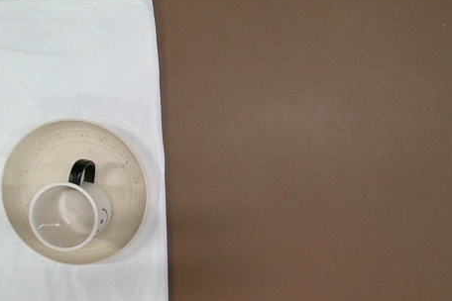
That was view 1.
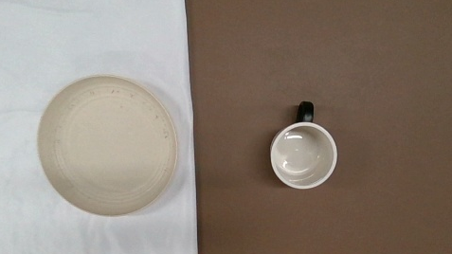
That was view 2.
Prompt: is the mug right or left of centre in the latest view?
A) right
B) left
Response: A

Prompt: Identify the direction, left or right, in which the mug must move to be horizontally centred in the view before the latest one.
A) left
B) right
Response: B

